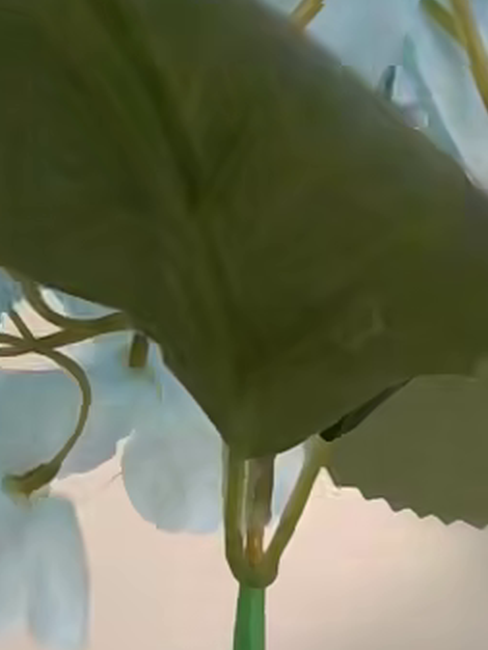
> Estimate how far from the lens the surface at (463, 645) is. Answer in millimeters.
311 millimeters or so.
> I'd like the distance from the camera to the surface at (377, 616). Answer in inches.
Somewhere near 12.3 inches.
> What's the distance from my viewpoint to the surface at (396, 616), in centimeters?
About 31.4 centimeters from the camera.
